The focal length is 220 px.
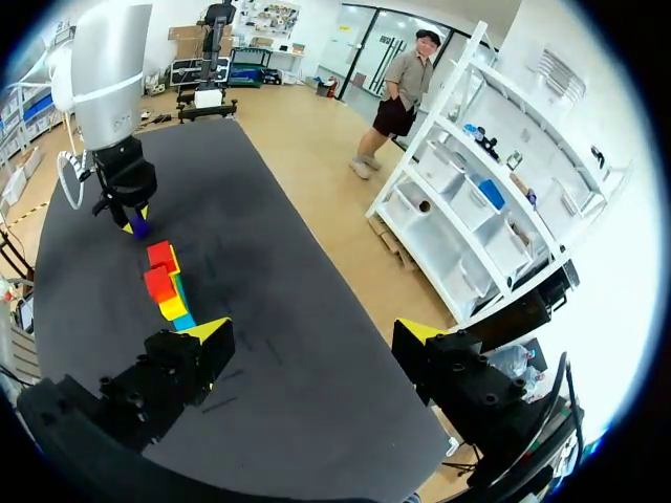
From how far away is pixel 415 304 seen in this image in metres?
1.38

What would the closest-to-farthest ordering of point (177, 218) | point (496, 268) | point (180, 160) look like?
point (177, 218) < point (180, 160) < point (496, 268)

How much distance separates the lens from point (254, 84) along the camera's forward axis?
2.72m

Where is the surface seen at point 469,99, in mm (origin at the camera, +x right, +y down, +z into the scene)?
(1091, -1071, 1090)

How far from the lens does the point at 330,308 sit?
1.251ft

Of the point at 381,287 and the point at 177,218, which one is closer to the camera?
the point at 177,218

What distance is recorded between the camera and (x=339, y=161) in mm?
2108

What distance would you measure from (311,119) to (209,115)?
1.29 metres

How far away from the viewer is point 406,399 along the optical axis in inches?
12.19

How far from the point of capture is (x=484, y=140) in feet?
3.29

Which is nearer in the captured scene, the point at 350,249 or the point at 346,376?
the point at 346,376

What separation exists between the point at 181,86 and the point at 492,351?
13.695ft

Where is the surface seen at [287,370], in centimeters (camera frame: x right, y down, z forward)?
(-5.0, 19.2, 29.5)

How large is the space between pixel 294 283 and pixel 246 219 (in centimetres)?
16.7

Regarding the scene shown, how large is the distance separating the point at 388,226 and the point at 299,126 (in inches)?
63.20

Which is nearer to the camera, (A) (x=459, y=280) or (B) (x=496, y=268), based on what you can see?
(B) (x=496, y=268)

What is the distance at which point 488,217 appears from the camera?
974mm

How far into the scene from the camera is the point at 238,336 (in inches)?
11.87

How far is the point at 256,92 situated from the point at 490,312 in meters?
3.75

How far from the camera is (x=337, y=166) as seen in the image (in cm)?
204.7

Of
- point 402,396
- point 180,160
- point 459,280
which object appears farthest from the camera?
point 459,280

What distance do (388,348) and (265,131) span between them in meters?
2.27

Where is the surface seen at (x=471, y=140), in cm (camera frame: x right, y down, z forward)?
(84.2, -58.0, 93.2)
